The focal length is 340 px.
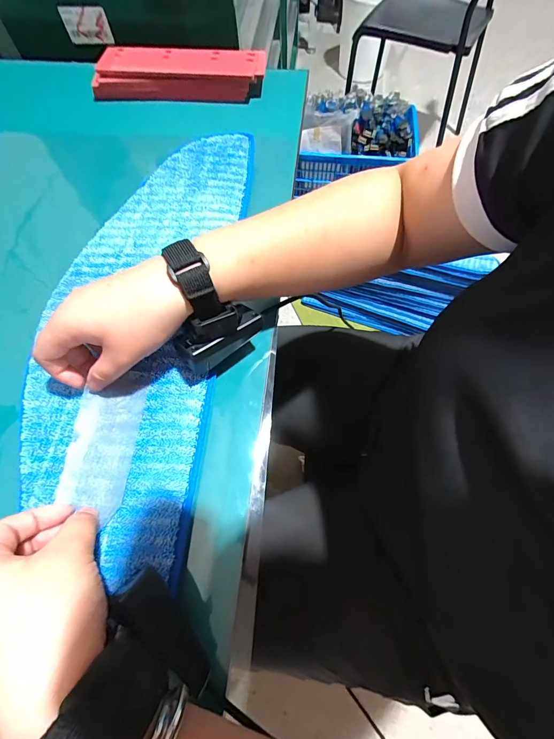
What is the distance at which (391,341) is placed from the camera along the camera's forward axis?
49.8cm

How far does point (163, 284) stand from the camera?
23.4 cm

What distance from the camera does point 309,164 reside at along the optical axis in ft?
4.178

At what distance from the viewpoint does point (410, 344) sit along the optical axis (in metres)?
0.474

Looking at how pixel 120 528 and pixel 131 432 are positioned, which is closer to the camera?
pixel 120 528

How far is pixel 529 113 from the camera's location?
19.2 centimetres

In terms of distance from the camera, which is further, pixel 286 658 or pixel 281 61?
pixel 281 61

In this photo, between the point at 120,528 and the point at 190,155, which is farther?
the point at 190,155

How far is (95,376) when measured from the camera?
10.29 inches

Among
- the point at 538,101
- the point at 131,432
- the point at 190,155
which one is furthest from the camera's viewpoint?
the point at 190,155

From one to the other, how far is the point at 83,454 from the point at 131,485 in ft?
0.156

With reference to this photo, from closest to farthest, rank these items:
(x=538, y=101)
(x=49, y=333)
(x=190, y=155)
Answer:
(x=538, y=101) → (x=49, y=333) → (x=190, y=155)

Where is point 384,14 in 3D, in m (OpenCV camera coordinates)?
(0.441, -1.463, 1.417)

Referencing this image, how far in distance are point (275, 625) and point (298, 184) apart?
141.9 centimetres

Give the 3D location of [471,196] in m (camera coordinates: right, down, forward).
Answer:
(0.125, -0.111, 0.220)

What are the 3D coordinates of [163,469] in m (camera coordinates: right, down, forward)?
(-0.086, 0.076, 0.261)

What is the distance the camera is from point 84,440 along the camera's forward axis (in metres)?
0.271

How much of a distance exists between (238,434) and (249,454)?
1.9 cm

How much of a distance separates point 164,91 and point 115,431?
500 millimetres

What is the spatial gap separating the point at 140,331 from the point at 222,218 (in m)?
0.195

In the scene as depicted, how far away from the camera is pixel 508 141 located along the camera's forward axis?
0.200m

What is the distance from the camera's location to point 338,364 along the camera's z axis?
45.6 cm

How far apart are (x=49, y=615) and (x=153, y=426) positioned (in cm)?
13.3
